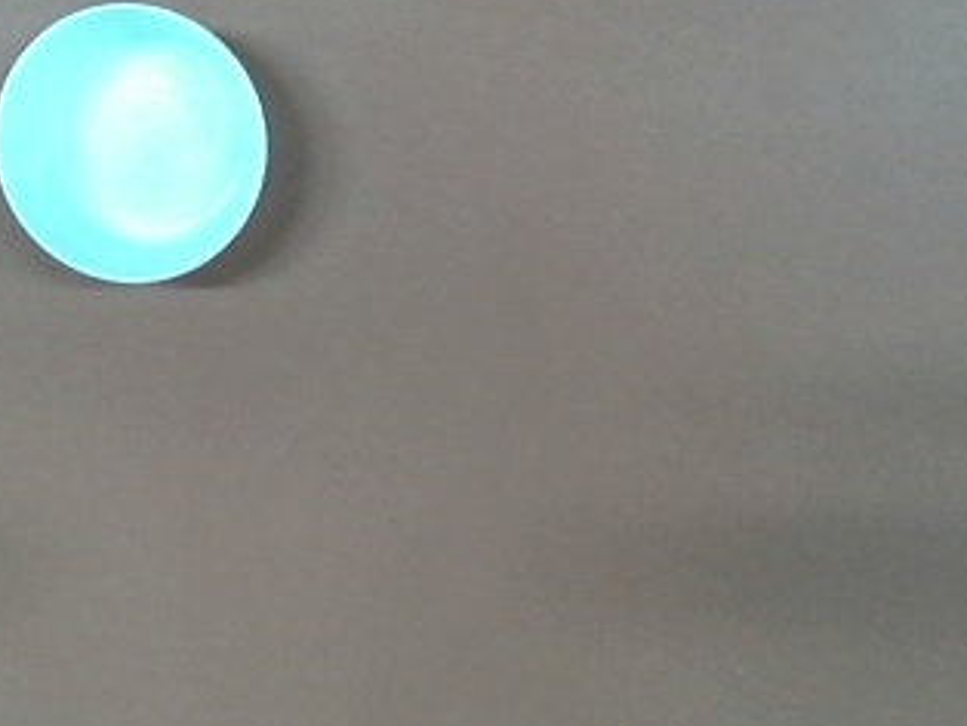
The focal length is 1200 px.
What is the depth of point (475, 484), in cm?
57.5
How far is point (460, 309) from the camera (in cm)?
56.1
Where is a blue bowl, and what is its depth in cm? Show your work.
Position in the image: (133, 143)
Endpoints: (130, 4), (130, 284)
Apparent size = 284 - 4 = 280 px
True size: about 12.3 cm
Depth = focal length * true size / apparent size = 1200 * 12.3 / 280 = 52.7 cm
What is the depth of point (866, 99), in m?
0.534
